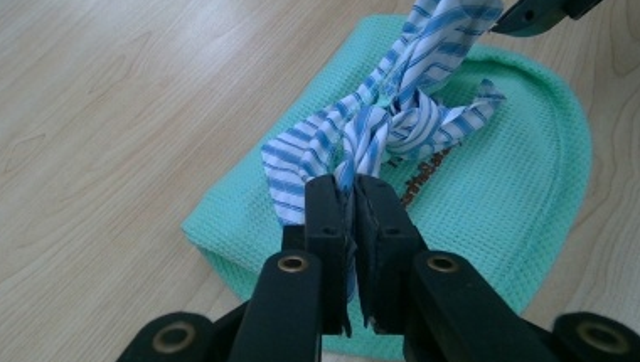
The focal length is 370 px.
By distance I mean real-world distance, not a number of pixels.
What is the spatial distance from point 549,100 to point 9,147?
0.316 m

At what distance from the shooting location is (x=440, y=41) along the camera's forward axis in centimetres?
12.4

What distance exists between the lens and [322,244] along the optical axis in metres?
0.077

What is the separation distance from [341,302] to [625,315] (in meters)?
0.139

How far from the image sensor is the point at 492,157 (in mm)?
182

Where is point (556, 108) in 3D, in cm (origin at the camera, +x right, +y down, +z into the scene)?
(11.8, -3.6, 18.7)

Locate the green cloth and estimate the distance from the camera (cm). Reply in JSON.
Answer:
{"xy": [507, 204], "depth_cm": 17.1}

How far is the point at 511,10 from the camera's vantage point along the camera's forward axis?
0.413 feet

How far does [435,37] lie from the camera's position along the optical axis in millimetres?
123

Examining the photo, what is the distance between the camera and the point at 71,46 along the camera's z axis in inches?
10.17

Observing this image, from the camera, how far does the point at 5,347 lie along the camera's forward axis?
16.7 centimetres

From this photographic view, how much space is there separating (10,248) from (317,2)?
0.236 m

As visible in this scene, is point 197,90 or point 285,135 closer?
point 285,135

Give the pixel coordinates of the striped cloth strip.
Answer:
(388,122)

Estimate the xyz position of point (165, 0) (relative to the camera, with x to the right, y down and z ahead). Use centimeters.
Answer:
(-11.5, -13.4, 26.9)

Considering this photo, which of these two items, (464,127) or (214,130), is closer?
(464,127)

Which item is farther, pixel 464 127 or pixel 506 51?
pixel 506 51

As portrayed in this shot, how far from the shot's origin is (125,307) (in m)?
0.170

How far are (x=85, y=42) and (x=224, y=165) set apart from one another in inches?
6.35
